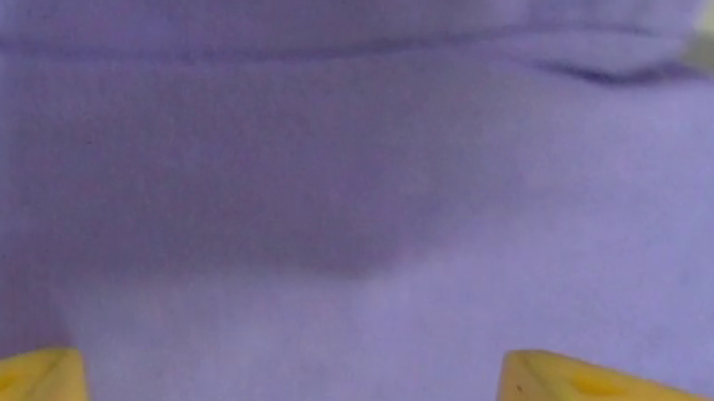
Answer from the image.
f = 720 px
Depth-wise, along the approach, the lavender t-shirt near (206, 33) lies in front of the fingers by 22 mm.
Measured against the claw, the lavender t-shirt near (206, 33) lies left.
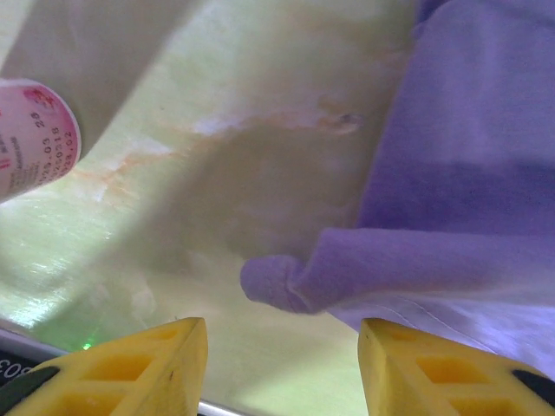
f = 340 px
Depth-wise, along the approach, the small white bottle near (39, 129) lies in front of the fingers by 7 mm.
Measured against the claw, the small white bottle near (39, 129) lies left.
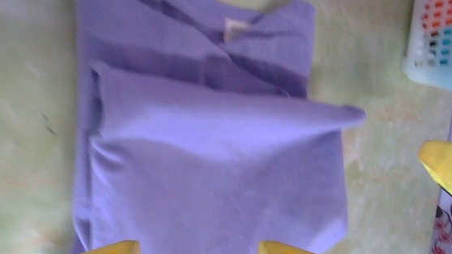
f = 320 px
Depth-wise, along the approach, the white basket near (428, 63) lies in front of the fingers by 292 mm.
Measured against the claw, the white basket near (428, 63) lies right.
